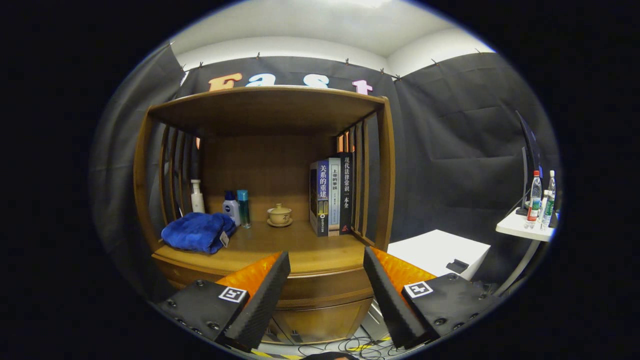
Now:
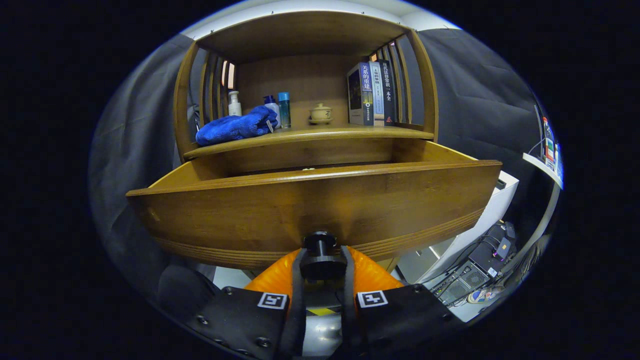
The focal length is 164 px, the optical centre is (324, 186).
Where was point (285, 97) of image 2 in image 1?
[244, 197]
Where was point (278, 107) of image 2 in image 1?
[238, 206]
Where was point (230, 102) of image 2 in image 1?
[192, 191]
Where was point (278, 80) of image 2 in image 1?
[240, 167]
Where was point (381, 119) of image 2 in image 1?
[336, 229]
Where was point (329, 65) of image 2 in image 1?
[293, 153]
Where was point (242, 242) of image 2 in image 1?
out of view
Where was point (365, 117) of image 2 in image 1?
[320, 228]
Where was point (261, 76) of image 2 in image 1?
[225, 160]
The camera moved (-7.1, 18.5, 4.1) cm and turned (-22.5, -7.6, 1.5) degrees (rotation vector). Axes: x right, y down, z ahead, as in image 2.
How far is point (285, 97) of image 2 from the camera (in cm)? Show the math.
Same point in image 1: (244, 197)
Lens distortion: too large to triangulate
Depth by eye ≈ 46.3 cm
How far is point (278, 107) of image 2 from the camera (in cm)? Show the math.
Same point in image 1: (238, 206)
Lens distortion: too large to triangulate
Depth by eye ≈ 49.0 cm
